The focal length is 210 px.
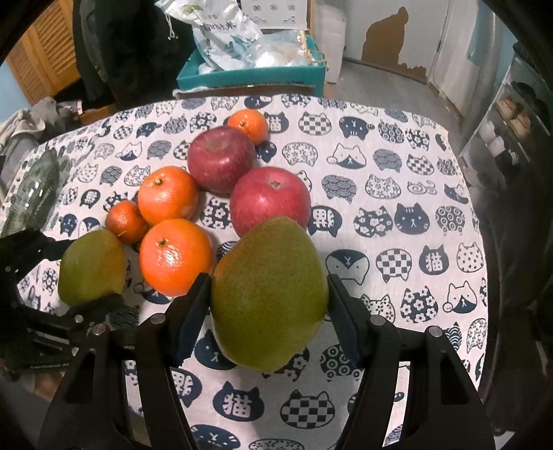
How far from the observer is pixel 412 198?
195mm

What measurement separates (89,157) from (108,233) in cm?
22.1

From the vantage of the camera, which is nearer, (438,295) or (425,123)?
(438,295)

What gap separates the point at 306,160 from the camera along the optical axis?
24.0cm

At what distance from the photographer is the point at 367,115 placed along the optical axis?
0.239 metres

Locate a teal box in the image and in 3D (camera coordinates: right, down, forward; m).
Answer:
(252, 74), at (-0.032, -0.326, 0.384)

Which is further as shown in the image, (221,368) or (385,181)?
(385,181)

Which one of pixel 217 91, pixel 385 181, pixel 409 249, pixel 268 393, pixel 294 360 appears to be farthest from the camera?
pixel 217 91

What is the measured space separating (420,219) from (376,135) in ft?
0.404

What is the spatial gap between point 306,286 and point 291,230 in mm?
28

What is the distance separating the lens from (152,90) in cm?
58.0

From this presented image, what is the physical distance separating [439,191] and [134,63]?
0.790 m

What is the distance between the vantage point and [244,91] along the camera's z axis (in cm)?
42.5

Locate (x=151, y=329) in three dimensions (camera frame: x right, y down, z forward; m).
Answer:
(-0.045, 0.040, 0.066)

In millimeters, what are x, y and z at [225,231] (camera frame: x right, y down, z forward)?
(-42, 7, 211)

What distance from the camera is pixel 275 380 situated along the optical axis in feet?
0.439

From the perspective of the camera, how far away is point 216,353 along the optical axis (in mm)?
149

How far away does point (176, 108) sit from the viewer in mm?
275
